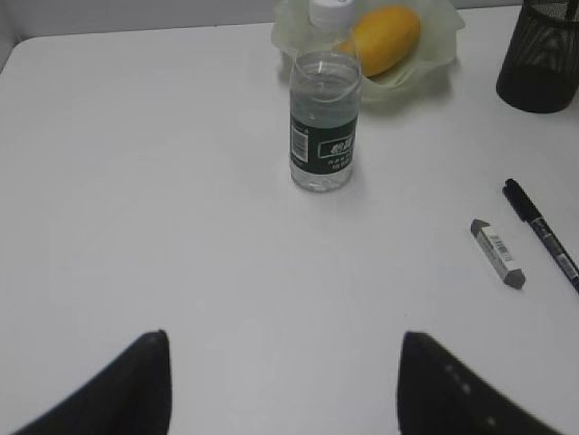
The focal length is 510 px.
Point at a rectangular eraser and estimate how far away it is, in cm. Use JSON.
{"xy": [492, 244], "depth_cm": 41.1}
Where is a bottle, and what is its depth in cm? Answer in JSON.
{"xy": [325, 80], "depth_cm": 39.3}
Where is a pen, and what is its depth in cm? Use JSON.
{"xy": [517, 197], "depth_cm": 45.2}
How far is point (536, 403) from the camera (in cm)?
34.4
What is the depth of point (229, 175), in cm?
49.3
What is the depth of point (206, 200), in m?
0.47
